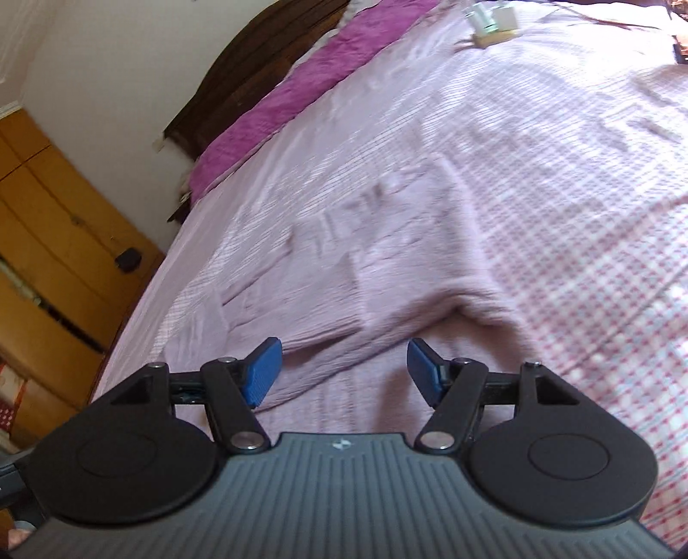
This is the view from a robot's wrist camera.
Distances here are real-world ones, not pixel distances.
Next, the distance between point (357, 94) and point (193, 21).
1684 millimeters

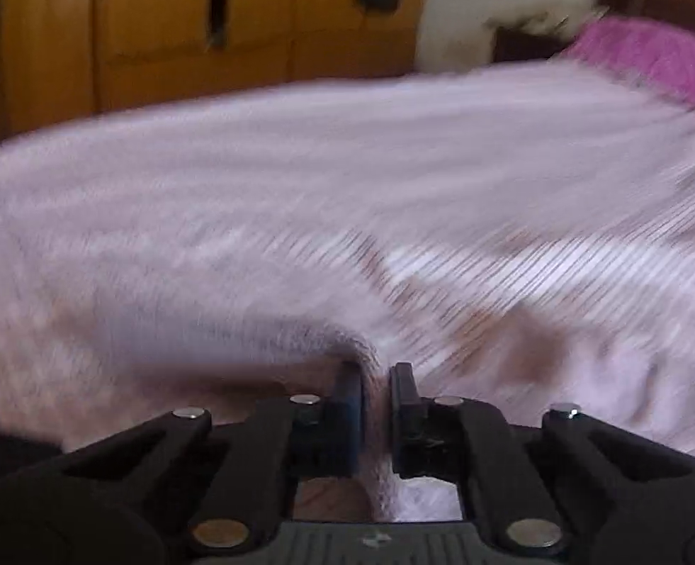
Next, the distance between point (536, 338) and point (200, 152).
374 millimeters

